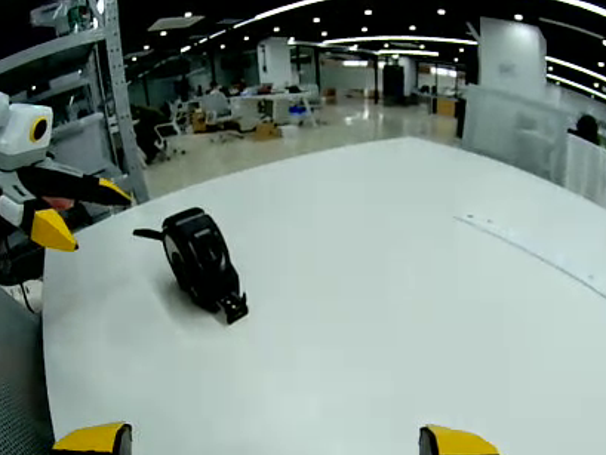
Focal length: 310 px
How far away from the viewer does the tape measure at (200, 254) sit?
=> 11.1 in.
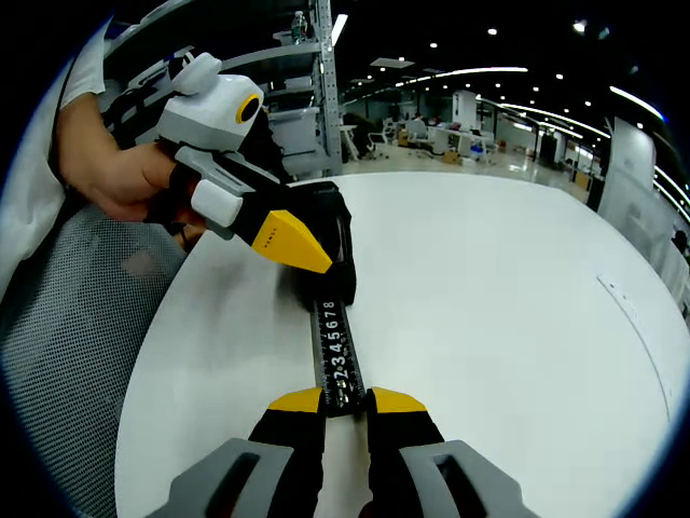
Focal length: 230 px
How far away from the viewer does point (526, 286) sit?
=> 7.5 in.
